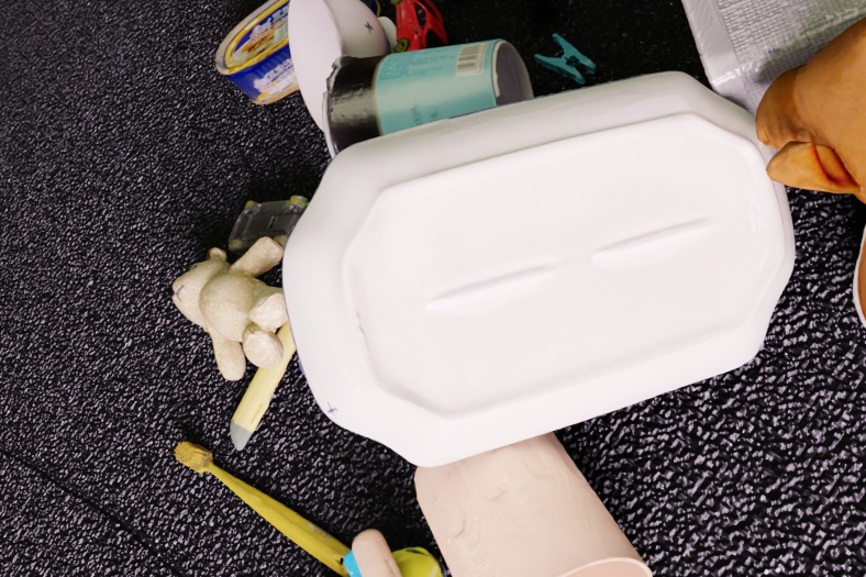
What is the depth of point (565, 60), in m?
0.70
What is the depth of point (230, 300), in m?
0.67
